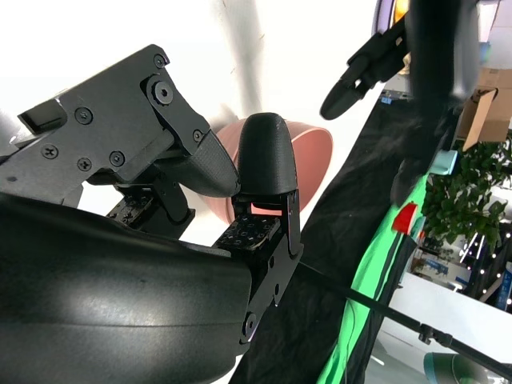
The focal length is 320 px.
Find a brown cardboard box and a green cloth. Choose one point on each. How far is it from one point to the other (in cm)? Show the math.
Brown cardboard box: pixel (486, 116), depth ≈ 143.7 cm
Green cloth: pixel (366, 278), depth ≈ 90.2 cm
Offset across the image ≈ 95.2 cm
Depth offset = 143.7 − 90.2 = 53.5 cm
Total distance = √(offset across the image² + depth offset²) = √(95.2² + 53.5²) = 109.2 cm
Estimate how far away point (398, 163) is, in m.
0.877
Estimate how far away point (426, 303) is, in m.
1.682
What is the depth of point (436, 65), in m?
0.228
